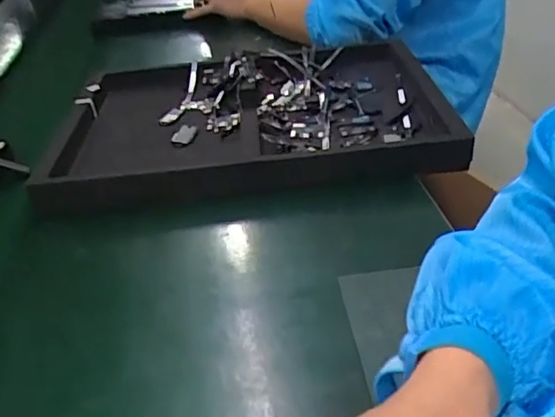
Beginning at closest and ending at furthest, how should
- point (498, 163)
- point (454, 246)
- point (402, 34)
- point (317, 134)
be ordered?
point (454, 246) < point (317, 134) < point (402, 34) < point (498, 163)

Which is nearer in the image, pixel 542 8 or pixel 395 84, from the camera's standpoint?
pixel 395 84

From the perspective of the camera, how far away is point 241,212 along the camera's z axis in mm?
539

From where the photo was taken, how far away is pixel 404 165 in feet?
1.752

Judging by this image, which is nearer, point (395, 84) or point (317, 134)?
point (317, 134)

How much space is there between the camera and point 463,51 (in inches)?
37.12

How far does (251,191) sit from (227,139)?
11.3 cm

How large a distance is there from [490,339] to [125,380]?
23.6 cm

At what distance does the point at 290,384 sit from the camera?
1.192 ft

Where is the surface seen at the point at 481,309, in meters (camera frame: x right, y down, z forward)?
(0.108, 0.053, 0.295)

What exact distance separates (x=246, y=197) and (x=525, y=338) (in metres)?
0.306

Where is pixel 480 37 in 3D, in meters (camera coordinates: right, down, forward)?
(0.341, -0.286, 0.937)

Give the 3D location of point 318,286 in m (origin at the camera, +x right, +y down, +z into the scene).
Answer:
(0.032, 0.060, 0.431)

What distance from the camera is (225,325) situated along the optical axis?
413 mm

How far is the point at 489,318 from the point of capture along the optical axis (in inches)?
11.51

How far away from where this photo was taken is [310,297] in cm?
42.3

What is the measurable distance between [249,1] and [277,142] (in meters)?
0.599

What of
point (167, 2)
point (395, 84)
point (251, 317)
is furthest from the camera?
point (167, 2)

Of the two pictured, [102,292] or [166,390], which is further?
[102,292]

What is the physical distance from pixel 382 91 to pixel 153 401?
0.465 metres

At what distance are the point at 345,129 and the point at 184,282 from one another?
264 mm

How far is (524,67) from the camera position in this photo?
1.346 meters

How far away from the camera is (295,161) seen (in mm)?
537
